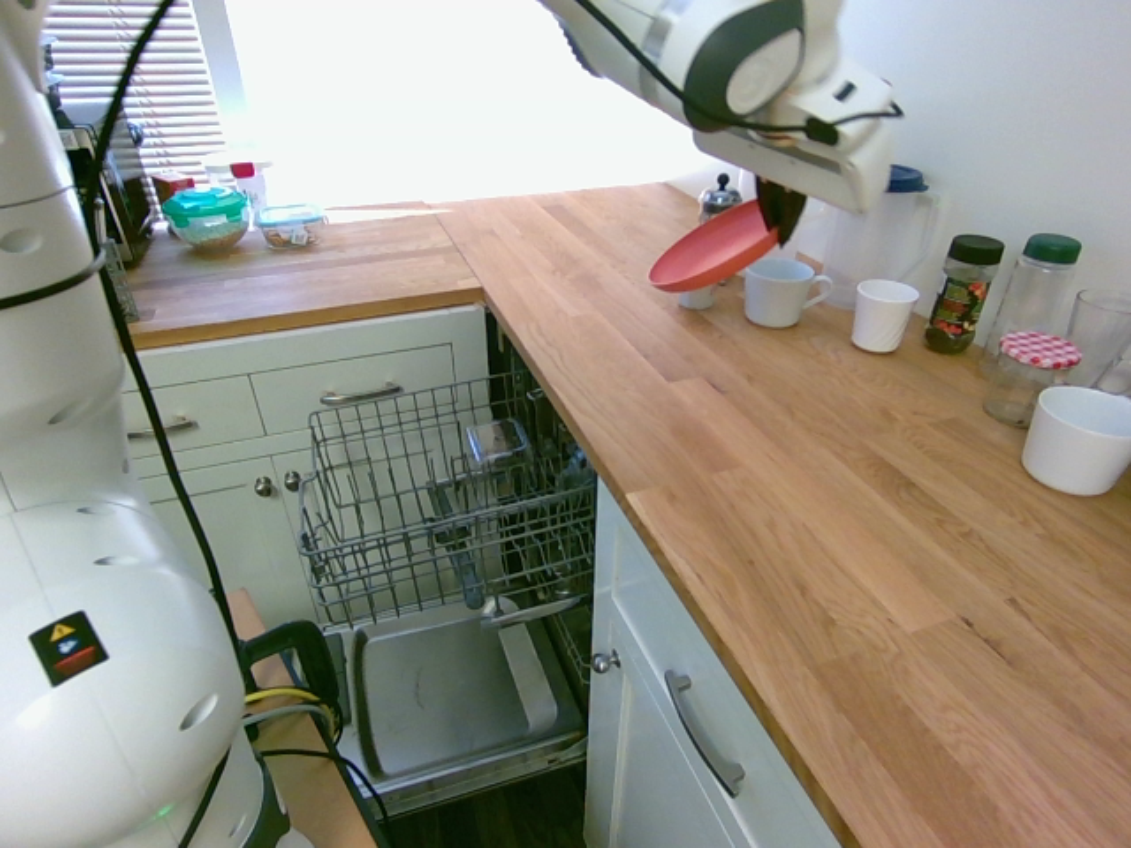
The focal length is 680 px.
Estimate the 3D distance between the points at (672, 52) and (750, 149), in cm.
20.5
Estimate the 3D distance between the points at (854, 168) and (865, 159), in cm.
1.0
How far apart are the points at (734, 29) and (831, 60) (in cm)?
13.1
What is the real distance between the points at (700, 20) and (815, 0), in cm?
9.8
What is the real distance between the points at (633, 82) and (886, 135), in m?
0.223
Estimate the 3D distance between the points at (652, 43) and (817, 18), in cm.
12.7
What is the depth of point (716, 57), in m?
0.466
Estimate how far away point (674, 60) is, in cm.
47.8
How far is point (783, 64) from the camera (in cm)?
49.3
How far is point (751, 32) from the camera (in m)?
0.462
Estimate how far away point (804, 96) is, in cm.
55.5
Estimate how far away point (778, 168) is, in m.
0.647
